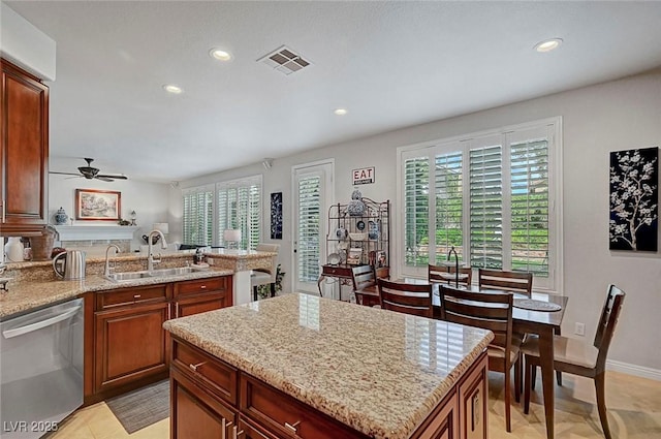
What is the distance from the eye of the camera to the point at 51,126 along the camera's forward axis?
4.21m

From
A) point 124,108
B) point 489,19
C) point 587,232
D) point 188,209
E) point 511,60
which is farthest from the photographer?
point 188,209

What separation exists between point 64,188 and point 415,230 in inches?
316

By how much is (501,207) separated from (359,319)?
8.74ft

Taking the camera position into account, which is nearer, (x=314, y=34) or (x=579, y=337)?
(x=314, y=34)

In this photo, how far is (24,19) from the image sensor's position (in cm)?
205

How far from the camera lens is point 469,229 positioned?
3.75 metres

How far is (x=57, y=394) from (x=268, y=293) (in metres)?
3.68

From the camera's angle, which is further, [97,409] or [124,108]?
[124,108]

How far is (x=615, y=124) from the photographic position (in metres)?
2.94

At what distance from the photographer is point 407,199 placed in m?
4.31

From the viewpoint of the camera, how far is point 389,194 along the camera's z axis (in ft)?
14.8

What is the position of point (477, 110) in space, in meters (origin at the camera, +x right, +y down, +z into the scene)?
(1.69, -1.25, 3.67)

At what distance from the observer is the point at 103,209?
8.03 meters

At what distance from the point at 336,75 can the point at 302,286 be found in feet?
12.3

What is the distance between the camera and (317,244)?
17.8ft

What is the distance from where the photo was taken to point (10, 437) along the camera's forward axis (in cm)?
177

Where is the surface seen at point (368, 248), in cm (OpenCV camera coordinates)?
(56, 43, 473)

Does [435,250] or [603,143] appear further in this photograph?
[435,250]

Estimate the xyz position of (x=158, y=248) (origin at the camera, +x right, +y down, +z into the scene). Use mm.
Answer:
(-3407, 573, 6348)

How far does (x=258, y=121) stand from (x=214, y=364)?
339 cm

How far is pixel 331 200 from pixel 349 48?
2969 millimetres

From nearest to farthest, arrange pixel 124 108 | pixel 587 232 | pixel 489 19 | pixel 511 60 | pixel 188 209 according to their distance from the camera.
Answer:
pixel 489 19, pixel 511 60, pixel 587 232, pixel 124 108, pixel 188 209
